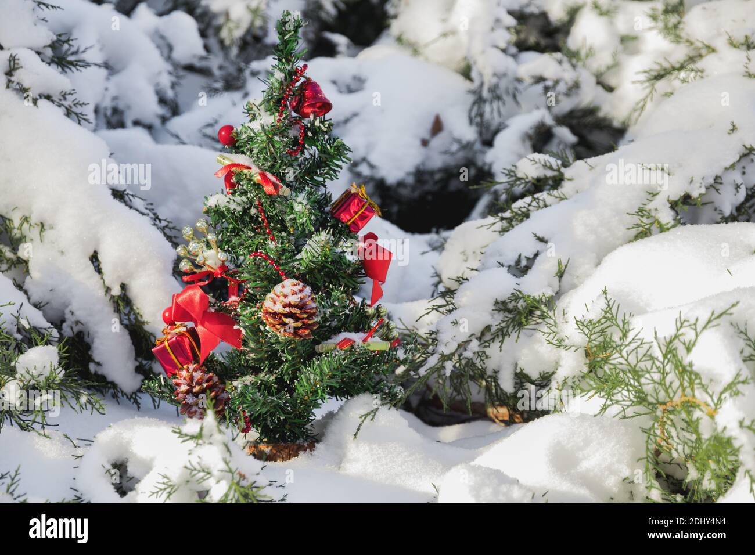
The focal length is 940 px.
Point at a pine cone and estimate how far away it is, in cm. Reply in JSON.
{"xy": [291, 309], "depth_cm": 78.5}
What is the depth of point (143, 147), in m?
1.03
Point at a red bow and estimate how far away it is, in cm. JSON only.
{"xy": [204, 320], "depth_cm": 82.4}
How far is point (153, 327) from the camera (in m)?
0.92
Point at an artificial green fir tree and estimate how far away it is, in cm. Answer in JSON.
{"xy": [289, 263], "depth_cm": 80.4}
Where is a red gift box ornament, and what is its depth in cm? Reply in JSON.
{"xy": [176, 348], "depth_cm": 83.1}
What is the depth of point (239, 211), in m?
0.82
